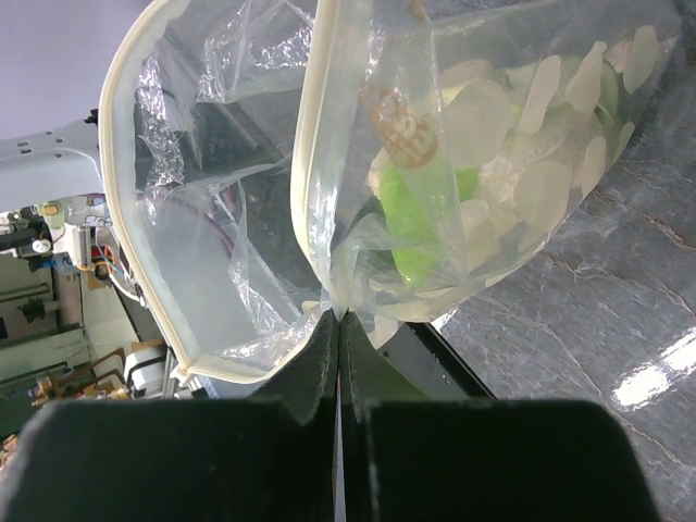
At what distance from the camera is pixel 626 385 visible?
0.830 feet

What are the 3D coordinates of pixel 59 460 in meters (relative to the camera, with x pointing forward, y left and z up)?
(0.031, 0.021, -0.015)

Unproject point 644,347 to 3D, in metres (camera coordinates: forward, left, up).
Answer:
(0.242, -0.172, -0.049)

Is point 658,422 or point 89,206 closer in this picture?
point 658,422

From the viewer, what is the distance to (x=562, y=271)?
0.877ft

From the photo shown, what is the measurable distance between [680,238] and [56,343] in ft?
19.386

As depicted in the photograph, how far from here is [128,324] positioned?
4.146 m

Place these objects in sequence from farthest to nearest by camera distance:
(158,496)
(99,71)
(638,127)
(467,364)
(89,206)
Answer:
1. (89,206)
2. (99,71)
3. (467,364)
4. (638,127)
5. (158,496)

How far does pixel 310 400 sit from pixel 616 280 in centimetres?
23.7

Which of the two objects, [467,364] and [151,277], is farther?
[467,364]

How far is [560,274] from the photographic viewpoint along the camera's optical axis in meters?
0.269

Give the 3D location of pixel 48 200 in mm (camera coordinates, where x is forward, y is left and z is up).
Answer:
(416, 294, 61)

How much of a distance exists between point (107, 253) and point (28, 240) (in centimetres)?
20.2

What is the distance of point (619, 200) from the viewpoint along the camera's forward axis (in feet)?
0.774

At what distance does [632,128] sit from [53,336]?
5.935 meters

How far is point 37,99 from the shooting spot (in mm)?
646

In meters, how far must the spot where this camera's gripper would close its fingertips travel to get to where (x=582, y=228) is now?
0.182

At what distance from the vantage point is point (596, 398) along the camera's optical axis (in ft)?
0.879

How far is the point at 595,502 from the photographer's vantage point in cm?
2.9

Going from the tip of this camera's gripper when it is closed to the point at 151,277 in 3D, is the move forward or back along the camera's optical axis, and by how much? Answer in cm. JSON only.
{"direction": "forward", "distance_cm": 5.2}

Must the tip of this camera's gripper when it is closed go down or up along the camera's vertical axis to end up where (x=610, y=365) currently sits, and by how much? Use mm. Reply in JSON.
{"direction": "down", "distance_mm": 43}

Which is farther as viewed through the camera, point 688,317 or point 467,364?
point 467,364

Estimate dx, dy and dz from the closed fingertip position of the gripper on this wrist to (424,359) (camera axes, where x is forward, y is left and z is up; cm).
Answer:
(22.1, -7.1, -6.4)

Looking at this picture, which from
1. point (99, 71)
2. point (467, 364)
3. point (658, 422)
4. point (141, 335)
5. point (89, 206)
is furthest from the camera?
point (141, 335)

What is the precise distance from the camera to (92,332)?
202.84 inches

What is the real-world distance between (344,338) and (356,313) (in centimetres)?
2.4

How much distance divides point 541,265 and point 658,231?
0.068 m
